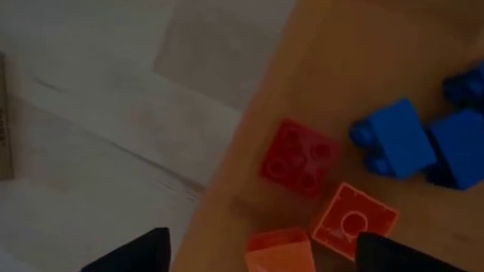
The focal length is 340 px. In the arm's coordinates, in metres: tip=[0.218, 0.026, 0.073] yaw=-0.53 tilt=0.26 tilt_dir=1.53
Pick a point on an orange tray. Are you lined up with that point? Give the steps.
Orange tray: pixel (401, 55)
Where the gripper would land: (272, 195)
Offset right in the image ≈ 0.066 m
Offset up in the image ≈ 0.076 m
Image right, in the arm's axes = (cos(yaw), sin(yaw)) = (cos(-0.53), sin(-0.53)) = (0.863, -0.506)
Image up, in the arm's axes = (-sin(yaw), cos(yaw)) = (0.506, 0.863)
Move = offset right * image right + offset up * image up = 0.066 * (0.863, -0.506) + 0.076 * (0.506, 0.863) = (0.095, 0.032) m
New position = tip + move = (0.218, 0.026) + (0.095, 0.032) = (0.313, 0.058) m
Distance to move = sqrt(0.095^2 + 0.032^2) = 0.100 m
Lined up (within 0.02 m)? 0.100 >= 0.02, so no
